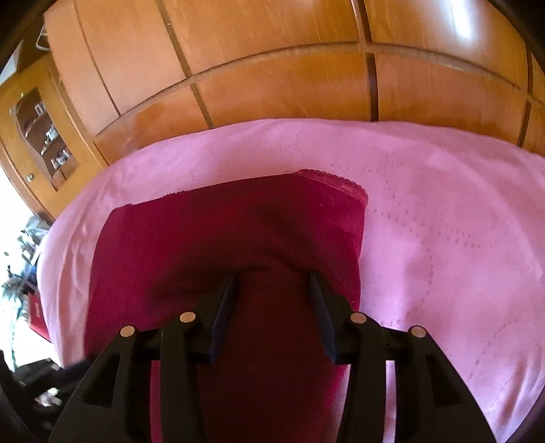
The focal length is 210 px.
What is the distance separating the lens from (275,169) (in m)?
0.265

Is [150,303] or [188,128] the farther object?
[188,128]

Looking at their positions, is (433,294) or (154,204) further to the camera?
(154,204)

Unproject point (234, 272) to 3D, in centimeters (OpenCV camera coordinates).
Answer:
(-2.2, 2.8, 12.3)

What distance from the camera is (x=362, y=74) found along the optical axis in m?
0.282

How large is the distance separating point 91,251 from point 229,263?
342 millimetres

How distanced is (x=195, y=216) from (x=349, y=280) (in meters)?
0.118

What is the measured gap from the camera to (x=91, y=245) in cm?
29.1

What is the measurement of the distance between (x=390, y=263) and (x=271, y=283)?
0.316 feet

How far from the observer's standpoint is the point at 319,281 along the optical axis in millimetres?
103

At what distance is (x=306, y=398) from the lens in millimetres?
78

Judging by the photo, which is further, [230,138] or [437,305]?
[230,138]

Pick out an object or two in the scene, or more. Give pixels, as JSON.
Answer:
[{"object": "glass-door cabinet", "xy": [37, 136]}]

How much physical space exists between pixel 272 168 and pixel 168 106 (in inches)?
17.55

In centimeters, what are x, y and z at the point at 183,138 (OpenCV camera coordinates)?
(-21.9, -21.8, 45.8)

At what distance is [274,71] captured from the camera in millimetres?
337

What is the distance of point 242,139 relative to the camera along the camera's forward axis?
0.349 metres

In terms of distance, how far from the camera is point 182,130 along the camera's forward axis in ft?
1.760
